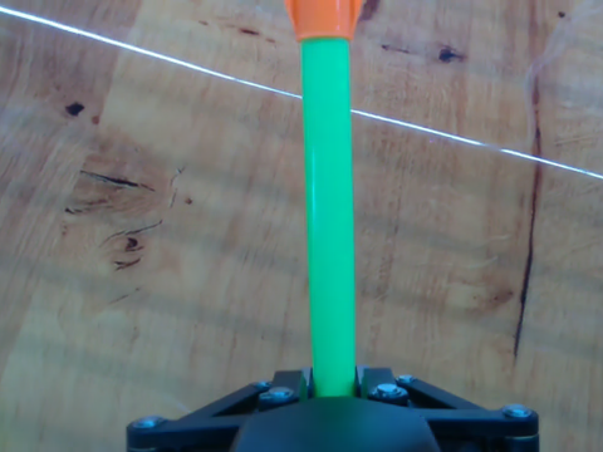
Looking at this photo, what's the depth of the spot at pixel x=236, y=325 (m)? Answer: ~0.324 meters
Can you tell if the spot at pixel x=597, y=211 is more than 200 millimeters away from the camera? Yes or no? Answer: yes
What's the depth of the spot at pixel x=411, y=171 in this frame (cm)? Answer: ~34.7 centimeters
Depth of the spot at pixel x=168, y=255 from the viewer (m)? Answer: ~0.332 meters
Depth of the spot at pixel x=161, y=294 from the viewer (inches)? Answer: ~12.9 inches
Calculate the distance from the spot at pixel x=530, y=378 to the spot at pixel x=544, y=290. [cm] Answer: ~5.2 centimeters
